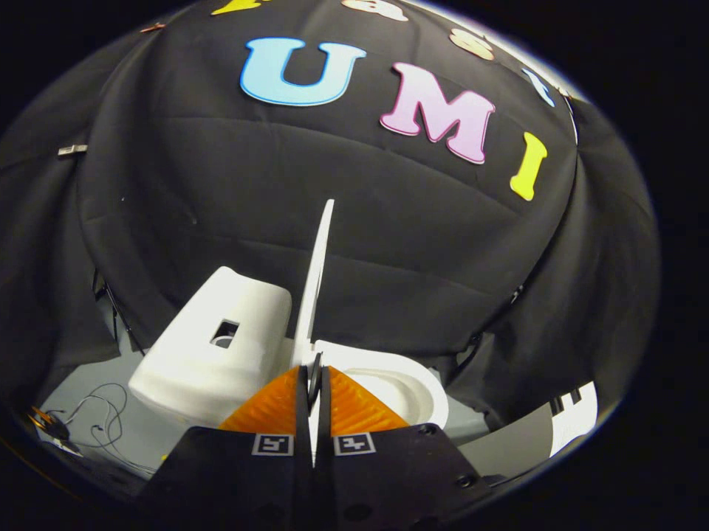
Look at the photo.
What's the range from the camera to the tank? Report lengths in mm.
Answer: ~294 mm.
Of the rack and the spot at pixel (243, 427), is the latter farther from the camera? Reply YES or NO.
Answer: I don't see a rack.
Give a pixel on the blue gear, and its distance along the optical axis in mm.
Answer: I can't tell, because I don't see any blue gear.
